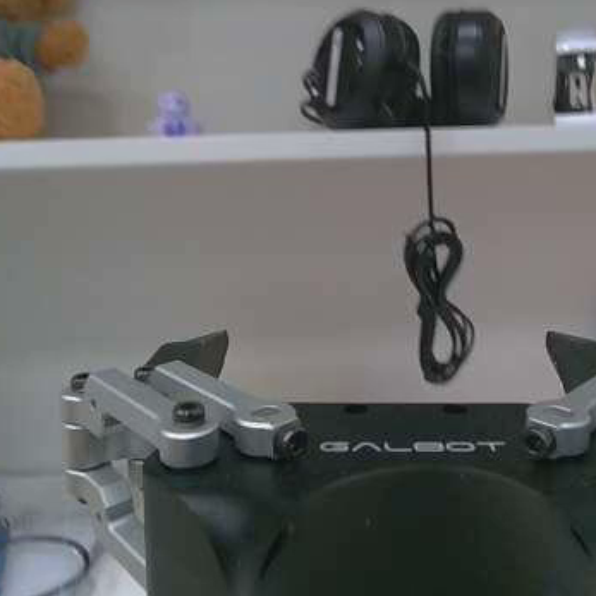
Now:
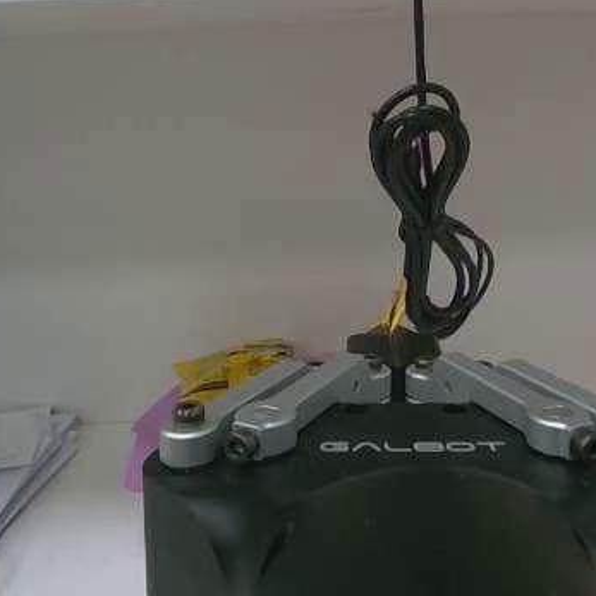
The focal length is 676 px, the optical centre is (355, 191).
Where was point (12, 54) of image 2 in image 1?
[107, 183]
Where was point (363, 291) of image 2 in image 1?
[369, 368]
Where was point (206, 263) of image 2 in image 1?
[247, 346]
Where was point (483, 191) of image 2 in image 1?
[460, 289]
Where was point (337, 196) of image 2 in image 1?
[350, 293]
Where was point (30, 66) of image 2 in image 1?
[119, 192]
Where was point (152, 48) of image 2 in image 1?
[213, 181]
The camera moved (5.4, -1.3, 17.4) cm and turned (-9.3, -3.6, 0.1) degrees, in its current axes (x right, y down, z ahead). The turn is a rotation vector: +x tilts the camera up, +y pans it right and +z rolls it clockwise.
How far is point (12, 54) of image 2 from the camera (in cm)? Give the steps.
Same point in image 1: (107, 183)
Lens distortion: small
Corrected for the turn = (107, 183) rotated by (9.3, 3.6, -0.1) degrees = (151, 74)
Disparity in x = 151 - 12 = 139 px
Pixels from centre = 151 - 355 = -204 px
Depth = (focal length * move right - pixels from centre * move ahead) / disparity = (676 * 5.4 - (-204) * 17.4) / 139 = (3650.4 - (-3549.6)) / 139 = 7200 / 139 = 51.8 cm
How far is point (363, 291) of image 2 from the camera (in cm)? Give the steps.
Same point in image 1: (369, 368)
Lens distortion: small
Corrected for the turn = (369, 368) rotated by (9.3, 3.6, -0.1) degrees = (411, 255)
Disparity in x = 411 - 363 = 48 px
Pixels from centre = 411 - 355 = 56 px
Depth = (focal length * move right - pixels from centre * move ahead) / disparity = (676 * 5.4 - 56 * 17.4) / 48 = (3650.4 - 974.4) / 48 = 2676 / 48 = 55.8 cm
